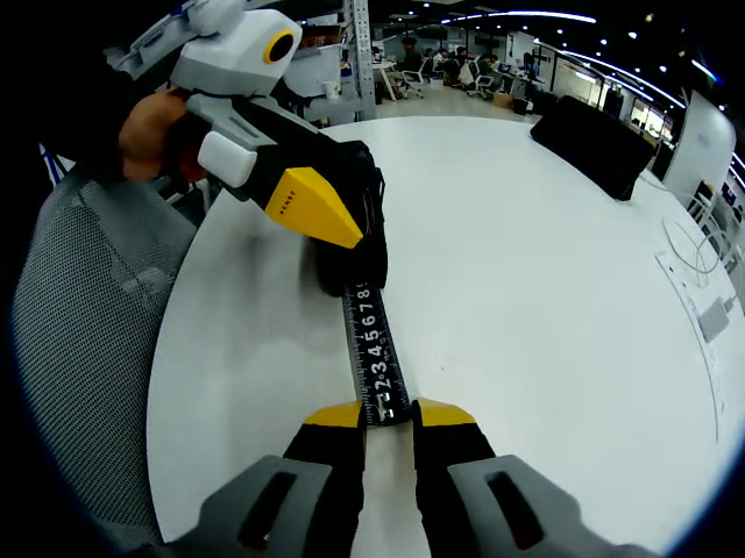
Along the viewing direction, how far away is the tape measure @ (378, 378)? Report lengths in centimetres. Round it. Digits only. 12
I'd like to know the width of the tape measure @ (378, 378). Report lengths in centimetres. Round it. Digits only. 2
